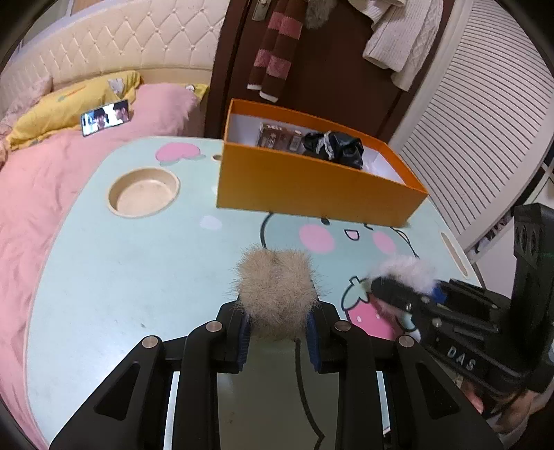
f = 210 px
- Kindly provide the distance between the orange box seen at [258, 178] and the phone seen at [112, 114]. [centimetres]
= 57.9
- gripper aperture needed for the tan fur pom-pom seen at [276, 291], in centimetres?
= 3.7
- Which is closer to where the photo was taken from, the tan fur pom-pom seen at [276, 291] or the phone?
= tan fur pom-pom
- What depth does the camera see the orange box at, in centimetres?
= 17.6
